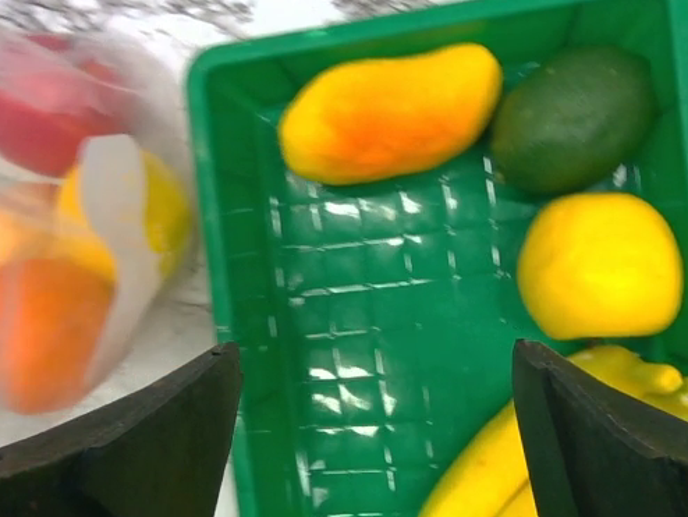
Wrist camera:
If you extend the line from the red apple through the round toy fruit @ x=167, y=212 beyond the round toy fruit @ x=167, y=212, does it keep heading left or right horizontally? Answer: right
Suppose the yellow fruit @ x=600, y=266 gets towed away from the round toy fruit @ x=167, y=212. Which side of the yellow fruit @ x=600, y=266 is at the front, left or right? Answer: right
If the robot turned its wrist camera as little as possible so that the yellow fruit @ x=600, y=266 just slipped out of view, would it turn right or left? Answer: left
